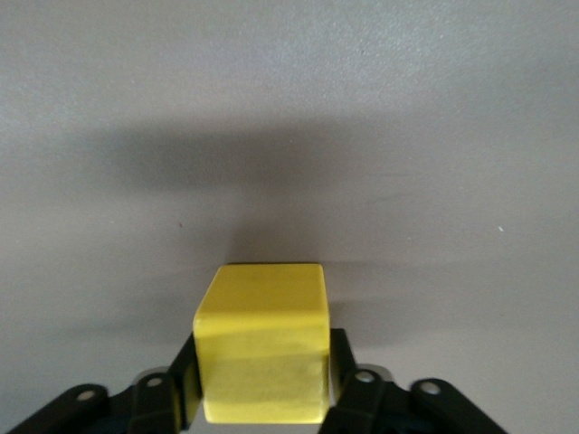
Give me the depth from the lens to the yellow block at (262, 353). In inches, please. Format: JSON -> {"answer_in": 5.0}
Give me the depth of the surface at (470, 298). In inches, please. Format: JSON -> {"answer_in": 6.7}
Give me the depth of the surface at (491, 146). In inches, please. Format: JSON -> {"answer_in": 5.8}
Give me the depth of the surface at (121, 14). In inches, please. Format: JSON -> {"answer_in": 5.4}
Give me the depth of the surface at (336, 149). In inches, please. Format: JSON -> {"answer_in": 5.9}
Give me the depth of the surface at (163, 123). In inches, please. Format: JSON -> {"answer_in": 5.8}
